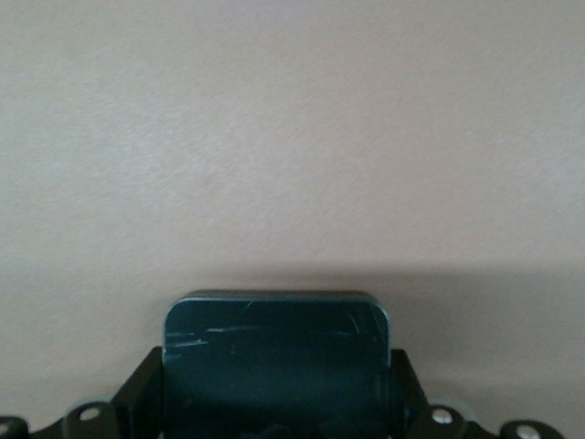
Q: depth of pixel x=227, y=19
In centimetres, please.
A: Approx. 15.7 centimetres.
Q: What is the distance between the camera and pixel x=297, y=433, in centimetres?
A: Approx. 13.6 centimetres.
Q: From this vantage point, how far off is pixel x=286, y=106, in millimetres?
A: Approx. 155 millimetres.
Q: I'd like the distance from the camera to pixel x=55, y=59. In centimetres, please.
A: Approx. 15.8 centimetres.
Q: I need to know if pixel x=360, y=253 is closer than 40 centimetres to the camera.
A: Yes.
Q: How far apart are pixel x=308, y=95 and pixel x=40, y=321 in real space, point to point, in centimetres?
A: Approx. 12.5 centimetres.
